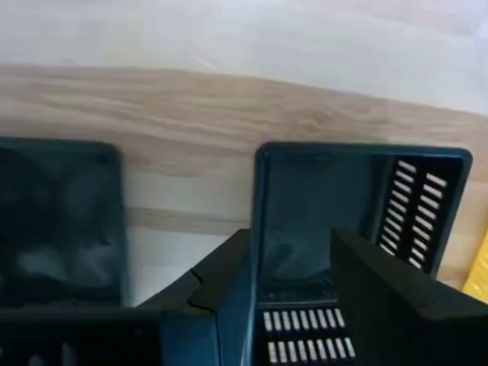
Is the black basket at 14,238 closer to the image's left edge than to its right edge?
yes
In normalised coordinates running from -1 at the right edge to +1 at the left edge, is the black basket at 14,238's horizontal coordinate positive or negative?
positive
